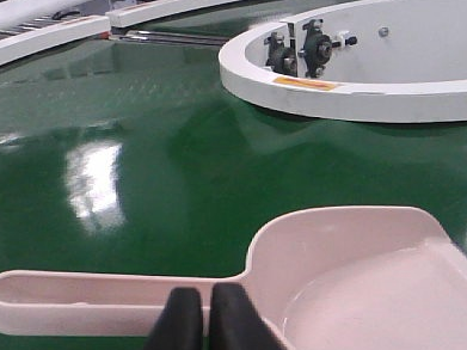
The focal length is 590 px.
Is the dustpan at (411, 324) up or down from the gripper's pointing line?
Down.
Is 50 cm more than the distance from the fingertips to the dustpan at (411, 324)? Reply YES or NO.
YES.
